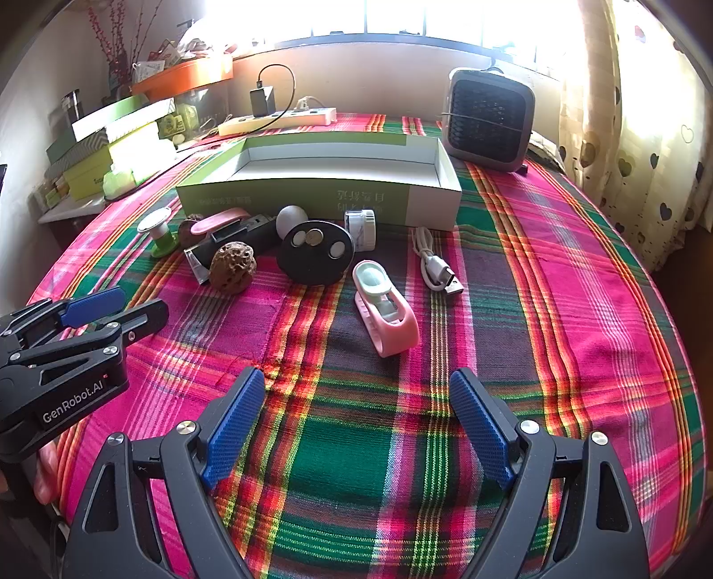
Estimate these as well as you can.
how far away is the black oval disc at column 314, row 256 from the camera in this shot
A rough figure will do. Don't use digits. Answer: sixteen centimetres
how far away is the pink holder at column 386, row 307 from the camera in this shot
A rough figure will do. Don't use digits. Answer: thirteen centimetres
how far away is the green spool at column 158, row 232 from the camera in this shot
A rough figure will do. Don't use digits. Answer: eighteen centimetres
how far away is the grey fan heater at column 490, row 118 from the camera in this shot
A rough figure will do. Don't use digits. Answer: twenty-five centimetres
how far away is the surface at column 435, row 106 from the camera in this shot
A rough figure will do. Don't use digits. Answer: fifty-three centimetres
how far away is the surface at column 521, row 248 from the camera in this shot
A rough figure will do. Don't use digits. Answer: nineteen centimetres
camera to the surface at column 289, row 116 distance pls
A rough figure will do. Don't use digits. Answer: forty-four centimetres
